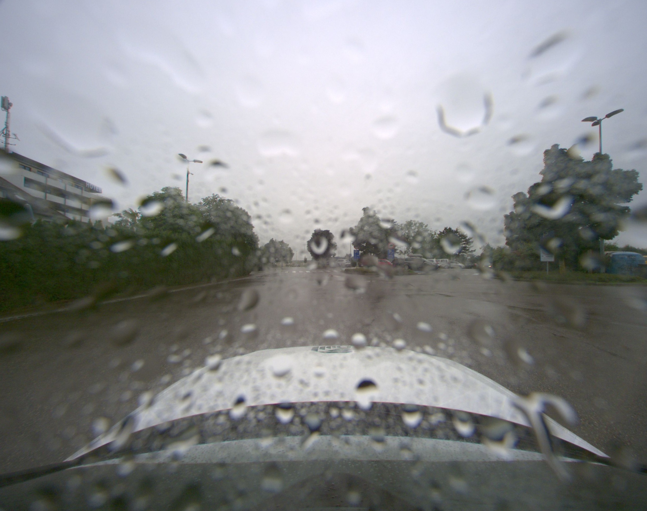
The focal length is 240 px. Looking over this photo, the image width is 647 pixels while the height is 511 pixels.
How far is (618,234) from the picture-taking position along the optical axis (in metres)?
13.5

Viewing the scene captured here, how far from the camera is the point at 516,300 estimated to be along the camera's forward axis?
7.93 meters

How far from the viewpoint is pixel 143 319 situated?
1129 cm

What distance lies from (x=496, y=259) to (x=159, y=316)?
22.8 metres

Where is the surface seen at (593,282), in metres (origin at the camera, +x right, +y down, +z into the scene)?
(13.18, 1.41, 12.03)

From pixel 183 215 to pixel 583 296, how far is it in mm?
21640

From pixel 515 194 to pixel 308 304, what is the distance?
1623 centimetres

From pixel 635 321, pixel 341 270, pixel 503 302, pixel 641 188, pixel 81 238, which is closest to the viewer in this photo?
pixel 635 321

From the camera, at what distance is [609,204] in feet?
40.3

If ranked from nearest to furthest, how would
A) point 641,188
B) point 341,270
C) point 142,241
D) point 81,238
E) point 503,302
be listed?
point 503,302 → point 81,238 → point 142,241 → point 641,188 → point 341,270

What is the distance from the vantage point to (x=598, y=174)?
41.2ft

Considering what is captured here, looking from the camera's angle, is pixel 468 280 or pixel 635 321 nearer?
pixel 635 321

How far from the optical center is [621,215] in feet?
40.1

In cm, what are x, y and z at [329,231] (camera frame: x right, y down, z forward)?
(26, -417, 4515)

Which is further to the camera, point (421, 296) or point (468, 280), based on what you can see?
point (468, 280)

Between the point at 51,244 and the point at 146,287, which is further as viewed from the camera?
the point at 146,287

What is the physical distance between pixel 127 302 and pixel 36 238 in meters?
3.92

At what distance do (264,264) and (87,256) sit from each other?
68.5 feet

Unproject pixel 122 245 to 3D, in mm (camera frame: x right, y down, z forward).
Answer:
(-8930, -373, 10526)

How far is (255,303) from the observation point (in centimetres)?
806

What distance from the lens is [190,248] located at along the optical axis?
1476cm

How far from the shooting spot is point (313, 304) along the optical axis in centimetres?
780

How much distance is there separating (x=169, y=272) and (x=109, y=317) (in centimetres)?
366
